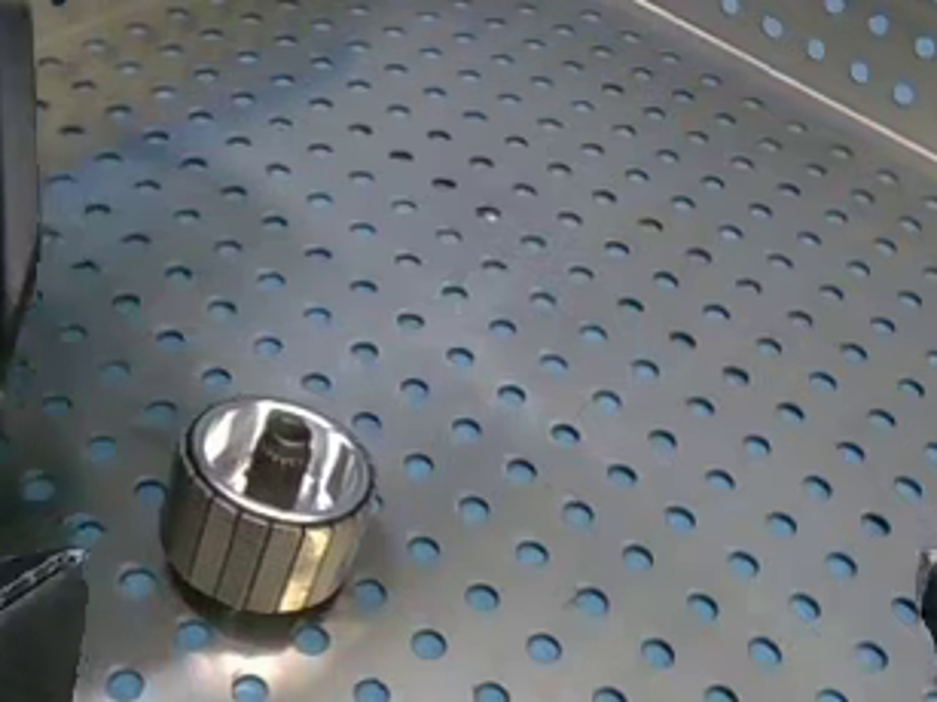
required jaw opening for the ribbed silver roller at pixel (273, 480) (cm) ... 3.3
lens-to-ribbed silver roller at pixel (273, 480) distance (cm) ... 20.6
